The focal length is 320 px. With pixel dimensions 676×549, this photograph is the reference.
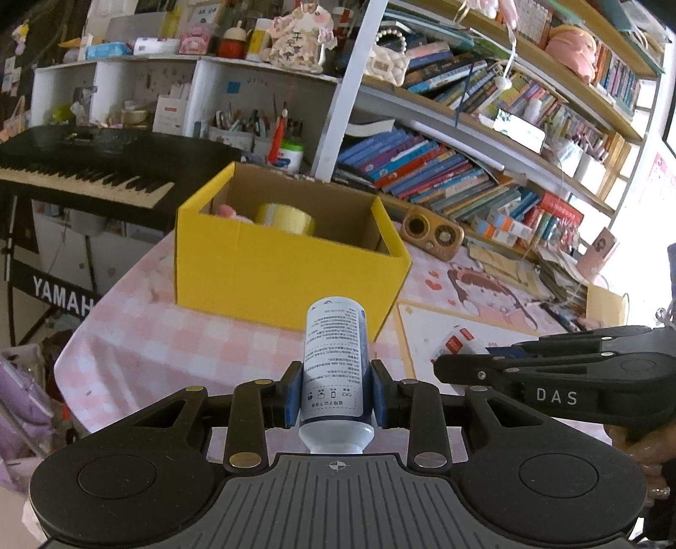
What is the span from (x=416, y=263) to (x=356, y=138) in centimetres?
40.4

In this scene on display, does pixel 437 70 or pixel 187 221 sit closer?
pixel 187 221

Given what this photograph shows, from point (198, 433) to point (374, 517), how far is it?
0.173 feet

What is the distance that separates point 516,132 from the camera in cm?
66.7

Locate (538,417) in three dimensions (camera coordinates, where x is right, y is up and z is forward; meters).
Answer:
(0.054, -0.034, 0.069)

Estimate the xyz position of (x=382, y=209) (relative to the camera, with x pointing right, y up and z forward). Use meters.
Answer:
(0.061, 0.116, 0.432)

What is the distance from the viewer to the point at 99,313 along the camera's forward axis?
0.270 meters

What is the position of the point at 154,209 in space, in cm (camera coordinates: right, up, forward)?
(-32.2, 14.3, 46.9)

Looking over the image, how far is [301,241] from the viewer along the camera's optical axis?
0.944ft

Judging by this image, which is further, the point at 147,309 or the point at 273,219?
the point at 273,219

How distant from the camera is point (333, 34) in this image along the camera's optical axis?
1.758 ft

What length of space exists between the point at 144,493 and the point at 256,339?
0.285 metres

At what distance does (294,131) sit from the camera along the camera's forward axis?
0.859 meters

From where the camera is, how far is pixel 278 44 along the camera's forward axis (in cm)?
54.6

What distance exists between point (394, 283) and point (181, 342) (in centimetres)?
22.6

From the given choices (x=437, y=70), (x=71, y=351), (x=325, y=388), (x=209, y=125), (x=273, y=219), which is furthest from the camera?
(x=209, y=125)

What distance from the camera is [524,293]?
68.2 cm

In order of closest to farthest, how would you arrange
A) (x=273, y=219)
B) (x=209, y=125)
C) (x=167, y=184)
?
(x=273, y=219), (x=167, y=184), (x=209, y=125)

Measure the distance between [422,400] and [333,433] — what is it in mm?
41

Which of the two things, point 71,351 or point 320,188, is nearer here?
point 71,351

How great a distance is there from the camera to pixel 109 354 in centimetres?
26.1

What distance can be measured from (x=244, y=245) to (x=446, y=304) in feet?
1.172

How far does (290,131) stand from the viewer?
0.849 meters
